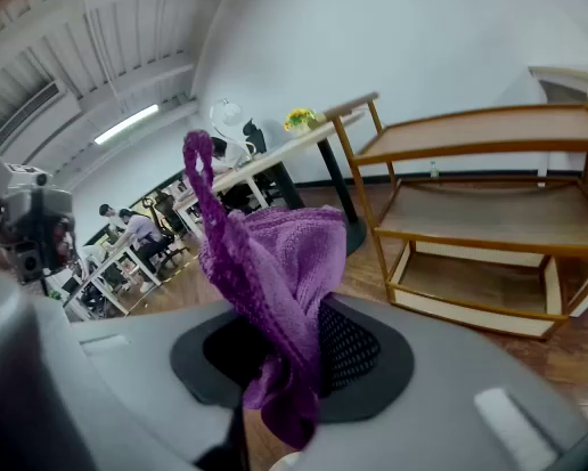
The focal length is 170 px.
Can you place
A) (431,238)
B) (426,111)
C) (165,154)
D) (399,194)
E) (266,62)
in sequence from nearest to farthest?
(431,238)
(399,194)
(426,111)
(266,62)
(165,154)

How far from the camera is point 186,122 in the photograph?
2.92 metres

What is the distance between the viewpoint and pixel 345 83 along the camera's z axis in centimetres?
98.3

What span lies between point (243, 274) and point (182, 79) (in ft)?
13.47

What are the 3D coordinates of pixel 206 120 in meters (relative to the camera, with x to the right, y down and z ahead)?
(-1.842, -2.319, 2.844)

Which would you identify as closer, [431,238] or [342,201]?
[431,238]

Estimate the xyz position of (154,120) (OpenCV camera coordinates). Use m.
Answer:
(-2.746, -2.107, 2.318)

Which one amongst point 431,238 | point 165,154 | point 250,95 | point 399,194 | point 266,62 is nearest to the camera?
point 431,238

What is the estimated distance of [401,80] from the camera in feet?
2.38

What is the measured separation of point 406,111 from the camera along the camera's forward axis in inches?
34.03

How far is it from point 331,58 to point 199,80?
259.5cm

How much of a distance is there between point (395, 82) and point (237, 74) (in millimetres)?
1879

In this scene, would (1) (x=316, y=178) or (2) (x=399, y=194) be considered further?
(1) (x=316, y=178)

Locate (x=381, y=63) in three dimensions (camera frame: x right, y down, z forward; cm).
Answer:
(58.2, -111.7, 71.4)

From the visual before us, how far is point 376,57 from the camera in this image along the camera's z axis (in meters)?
0.70

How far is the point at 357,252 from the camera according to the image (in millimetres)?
1003

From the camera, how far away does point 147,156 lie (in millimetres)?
2765

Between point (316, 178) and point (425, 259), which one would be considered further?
point (316, 178)

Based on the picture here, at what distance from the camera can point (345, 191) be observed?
3.598 ft

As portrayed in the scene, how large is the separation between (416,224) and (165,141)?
439.0cm

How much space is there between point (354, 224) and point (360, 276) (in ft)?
1.40

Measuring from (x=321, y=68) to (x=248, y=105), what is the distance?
122.9 cm

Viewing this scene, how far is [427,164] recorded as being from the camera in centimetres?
101.6
